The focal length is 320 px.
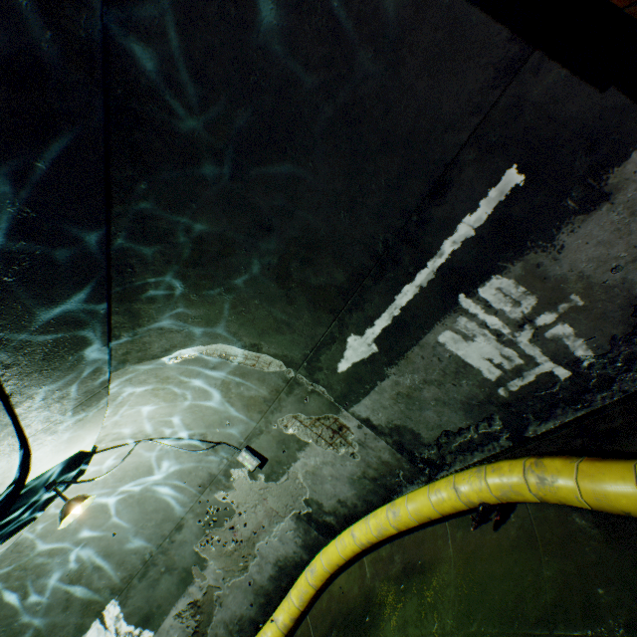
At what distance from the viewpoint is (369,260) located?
3.28m

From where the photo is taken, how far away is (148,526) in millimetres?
5949

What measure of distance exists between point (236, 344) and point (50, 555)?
4.64 m

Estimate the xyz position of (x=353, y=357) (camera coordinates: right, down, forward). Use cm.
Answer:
(46, 51, 414)

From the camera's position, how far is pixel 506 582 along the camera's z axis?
3275 mm

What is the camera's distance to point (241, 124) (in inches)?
88.5

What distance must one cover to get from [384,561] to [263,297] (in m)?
4.62

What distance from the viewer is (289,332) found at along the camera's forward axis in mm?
4184

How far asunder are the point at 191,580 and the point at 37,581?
7.84ft

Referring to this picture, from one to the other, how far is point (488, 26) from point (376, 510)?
582 centimetres

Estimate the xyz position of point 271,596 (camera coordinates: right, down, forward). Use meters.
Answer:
(-0.90, 5.30, 6.07)

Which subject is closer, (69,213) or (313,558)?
(69,213)

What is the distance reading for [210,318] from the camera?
3805 millimetres

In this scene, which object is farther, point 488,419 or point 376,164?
point 488,419

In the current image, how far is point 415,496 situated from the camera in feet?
14.6

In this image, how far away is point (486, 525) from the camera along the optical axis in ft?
12.5

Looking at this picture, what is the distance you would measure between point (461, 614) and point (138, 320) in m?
4.69

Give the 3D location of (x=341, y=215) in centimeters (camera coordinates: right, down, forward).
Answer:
(22, -96, 298)

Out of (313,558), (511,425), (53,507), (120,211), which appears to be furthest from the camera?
(313,558)

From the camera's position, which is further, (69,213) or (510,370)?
(510,370)

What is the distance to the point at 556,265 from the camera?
264 cm

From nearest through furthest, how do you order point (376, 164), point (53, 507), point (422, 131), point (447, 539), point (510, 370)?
point (422, 131) < point (376, 164) < point (510, 370) < point (447, 539) < point (53, 507)

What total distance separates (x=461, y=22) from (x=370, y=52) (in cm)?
58
